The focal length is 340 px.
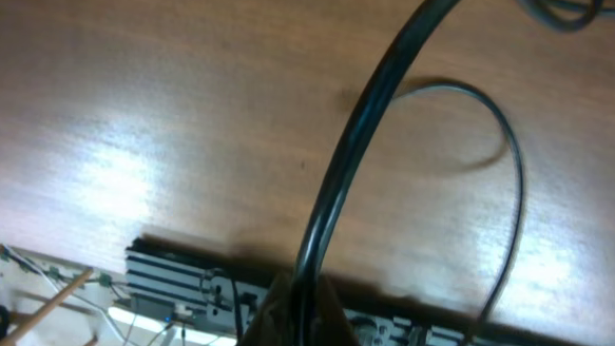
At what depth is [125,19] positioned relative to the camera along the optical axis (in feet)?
0.963

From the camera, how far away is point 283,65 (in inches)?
11.59

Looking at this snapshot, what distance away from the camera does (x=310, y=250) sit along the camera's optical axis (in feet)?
0.264

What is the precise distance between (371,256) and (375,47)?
0.686 ft

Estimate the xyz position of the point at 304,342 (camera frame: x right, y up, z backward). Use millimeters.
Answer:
(-1, -37, -76)

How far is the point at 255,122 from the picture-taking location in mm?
318

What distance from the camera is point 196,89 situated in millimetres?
312

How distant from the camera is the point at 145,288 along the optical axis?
38.9cm

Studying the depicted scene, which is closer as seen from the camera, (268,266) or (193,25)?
(193,25)

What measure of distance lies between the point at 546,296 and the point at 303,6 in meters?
0.377

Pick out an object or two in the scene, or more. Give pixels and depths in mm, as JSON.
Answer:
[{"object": "metal rail", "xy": [181, 286], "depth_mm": 378}]

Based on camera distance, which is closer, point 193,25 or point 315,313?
point 315,313

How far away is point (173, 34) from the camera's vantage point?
294mm

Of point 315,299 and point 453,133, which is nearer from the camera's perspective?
point 315,299

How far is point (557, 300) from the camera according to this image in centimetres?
35.8

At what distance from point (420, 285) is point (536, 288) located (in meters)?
0.118

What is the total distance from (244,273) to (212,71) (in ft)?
0.687

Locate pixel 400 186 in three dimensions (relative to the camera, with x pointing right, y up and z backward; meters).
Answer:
(0.088, -0.013, -0.327)
